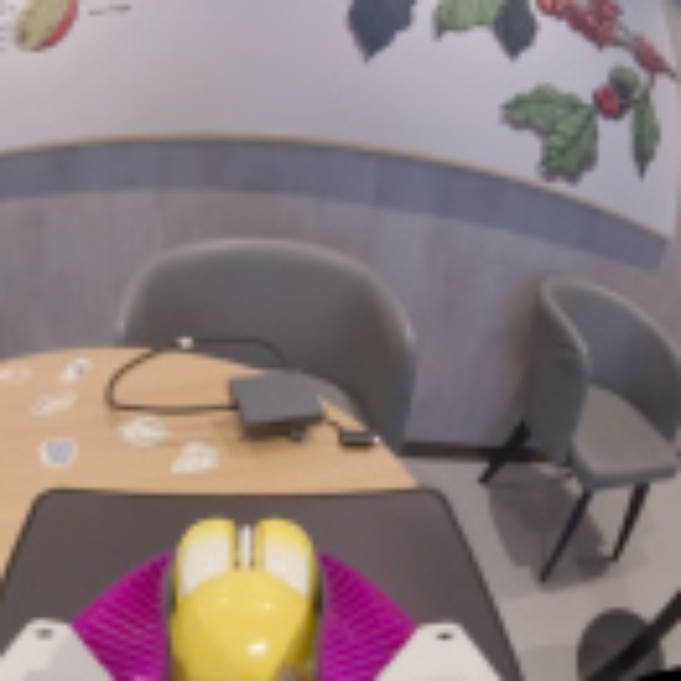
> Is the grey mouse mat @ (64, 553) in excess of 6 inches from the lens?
Yep.
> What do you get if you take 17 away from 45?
Taking 17 away from 45 leaves 28.
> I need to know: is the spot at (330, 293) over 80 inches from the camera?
Nope.
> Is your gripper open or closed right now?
It is open, with its fingers apart on either side of the yellow object.
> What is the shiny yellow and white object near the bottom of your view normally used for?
Controlling a computer's pointer
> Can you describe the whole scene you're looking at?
I see a light wooden table with a dark mat, a yellow and white computer mouse, a dark grey box with a black cable, and some small pale flat pieces. Behind the table are two grey chairs and a grey panelled wall. Above the panelling are pictures of leaves, red berries and a piece of fruit.
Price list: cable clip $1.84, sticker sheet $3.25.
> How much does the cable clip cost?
$1.84
